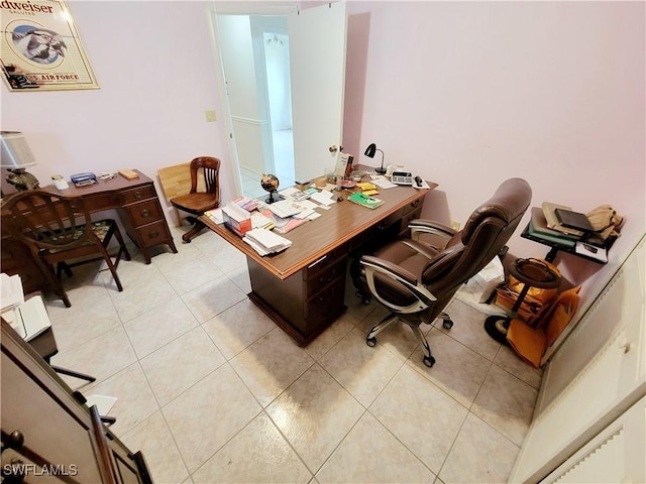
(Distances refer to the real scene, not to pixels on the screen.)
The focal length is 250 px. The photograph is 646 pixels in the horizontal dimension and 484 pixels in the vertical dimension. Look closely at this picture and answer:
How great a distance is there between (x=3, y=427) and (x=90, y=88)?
2637mm

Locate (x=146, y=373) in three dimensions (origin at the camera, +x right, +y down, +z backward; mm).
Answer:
(-1067, 798, -1531)

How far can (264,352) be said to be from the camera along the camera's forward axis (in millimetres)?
1664

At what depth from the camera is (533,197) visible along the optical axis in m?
1.90

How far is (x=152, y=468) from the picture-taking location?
1.16m

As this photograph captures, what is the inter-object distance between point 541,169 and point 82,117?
3598 mm

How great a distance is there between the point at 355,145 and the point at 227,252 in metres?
1.82

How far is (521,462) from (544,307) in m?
1.01

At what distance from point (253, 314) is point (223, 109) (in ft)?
7.42

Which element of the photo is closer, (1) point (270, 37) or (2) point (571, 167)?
(2) point (571, 167)

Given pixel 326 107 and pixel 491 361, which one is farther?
pixel 326 107

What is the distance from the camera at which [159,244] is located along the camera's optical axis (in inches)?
97.3

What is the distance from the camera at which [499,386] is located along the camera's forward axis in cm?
150

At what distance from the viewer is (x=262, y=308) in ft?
6.32

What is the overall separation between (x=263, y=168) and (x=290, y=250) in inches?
126

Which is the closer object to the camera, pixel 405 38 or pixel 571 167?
pixel 571 167

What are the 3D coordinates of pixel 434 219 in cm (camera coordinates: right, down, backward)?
(113, -23, -255)

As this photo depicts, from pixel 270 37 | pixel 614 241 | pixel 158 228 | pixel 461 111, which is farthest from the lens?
pixel 270 37

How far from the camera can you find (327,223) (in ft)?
5.19

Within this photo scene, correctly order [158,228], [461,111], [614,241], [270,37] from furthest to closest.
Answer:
1. [270,37]
2. [158,228]
3. [461,111]
4. [614,241]

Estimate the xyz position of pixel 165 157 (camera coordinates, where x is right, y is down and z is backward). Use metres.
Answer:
(-1.65, -0.88, -2.63)

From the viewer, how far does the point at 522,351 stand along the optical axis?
1638mm

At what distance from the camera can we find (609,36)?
1.40 meters
